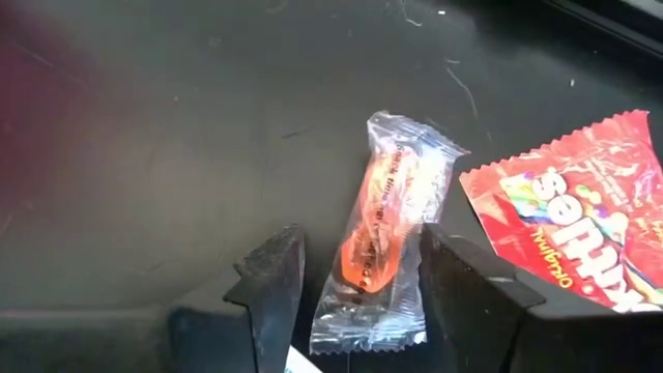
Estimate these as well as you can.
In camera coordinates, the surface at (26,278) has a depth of 10.1 centimeters.
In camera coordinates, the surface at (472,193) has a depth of 12.0 centimeters.
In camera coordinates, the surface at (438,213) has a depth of 11.6 centimeters.
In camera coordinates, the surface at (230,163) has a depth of 11.6 centimeters.
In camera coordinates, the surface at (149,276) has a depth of 10.4 centimeters.
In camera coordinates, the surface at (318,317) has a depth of 10.2 centimeters.
